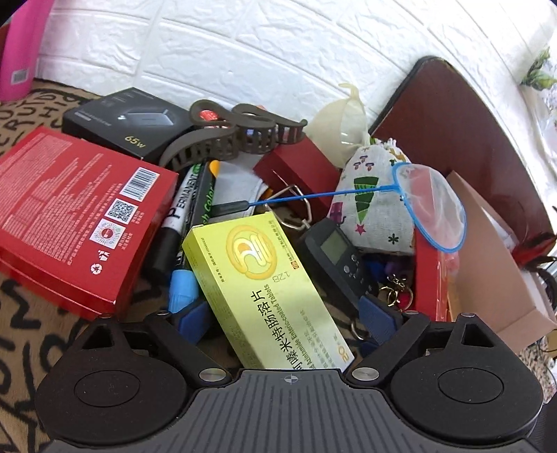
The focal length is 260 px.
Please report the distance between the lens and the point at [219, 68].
266 mm.
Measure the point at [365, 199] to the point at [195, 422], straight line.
213 mm.
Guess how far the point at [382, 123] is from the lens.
320 mm.
